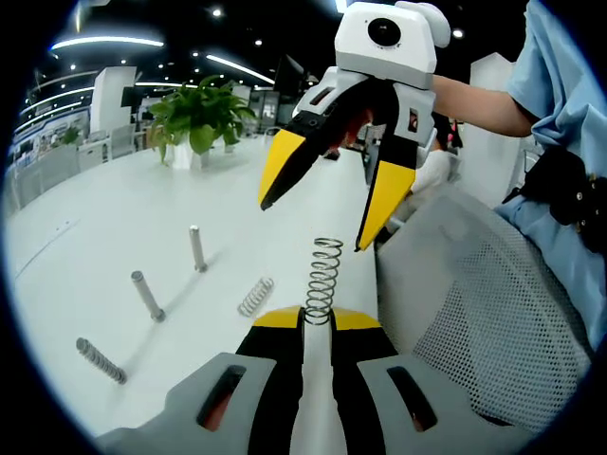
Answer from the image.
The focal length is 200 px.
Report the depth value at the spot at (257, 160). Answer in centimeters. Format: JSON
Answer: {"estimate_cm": 74.3}
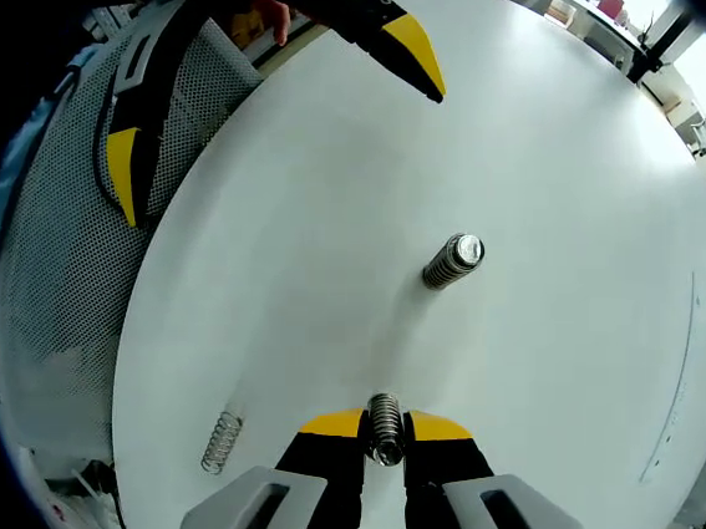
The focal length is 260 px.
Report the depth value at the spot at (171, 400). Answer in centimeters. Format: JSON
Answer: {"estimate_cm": 14.1}
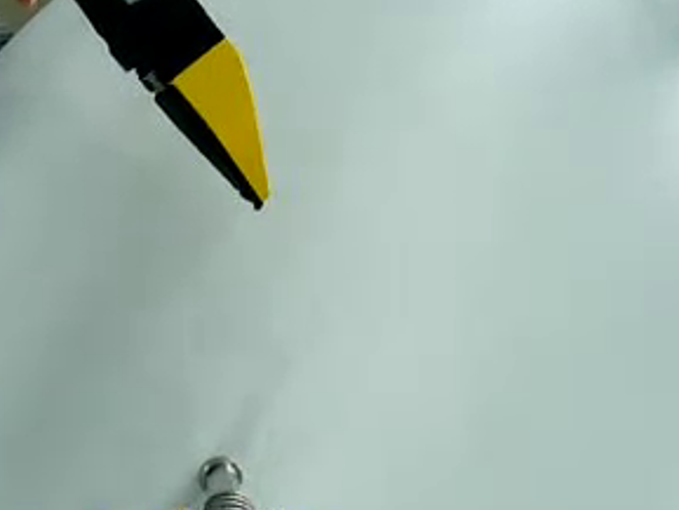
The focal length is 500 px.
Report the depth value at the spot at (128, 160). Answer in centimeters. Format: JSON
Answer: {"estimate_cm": 19.9}
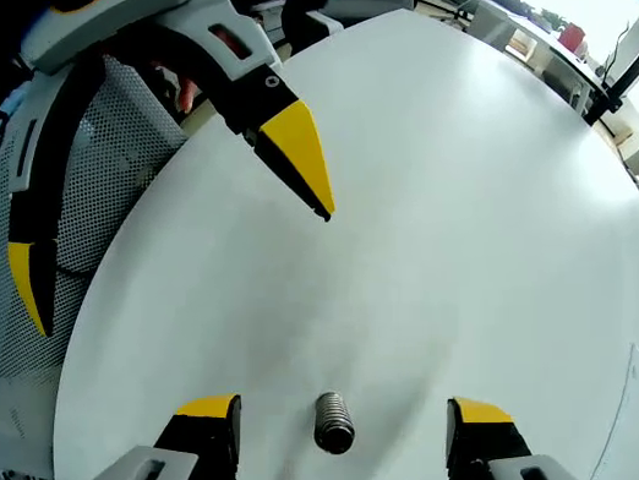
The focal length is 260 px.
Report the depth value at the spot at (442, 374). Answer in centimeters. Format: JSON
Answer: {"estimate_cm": 13.3}
